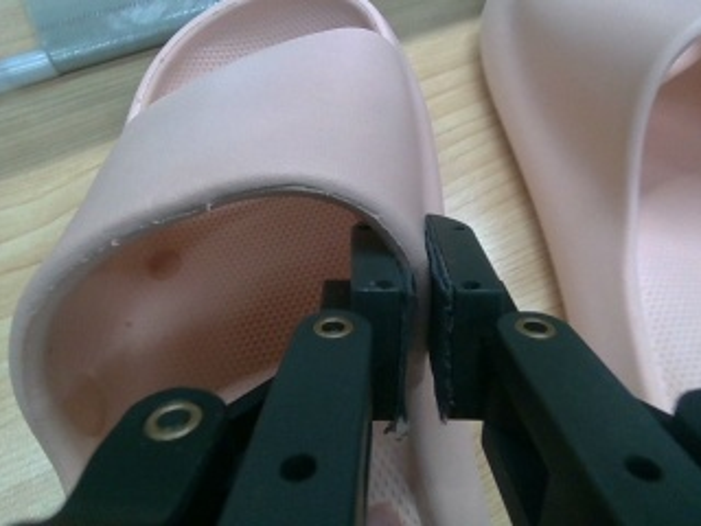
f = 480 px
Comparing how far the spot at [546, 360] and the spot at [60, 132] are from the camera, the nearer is the spot at [546, 360].
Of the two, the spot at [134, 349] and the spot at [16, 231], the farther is the spot at [16, 231].
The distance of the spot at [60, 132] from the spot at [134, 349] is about 114 millimeters.
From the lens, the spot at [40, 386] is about 100 millimeters away.
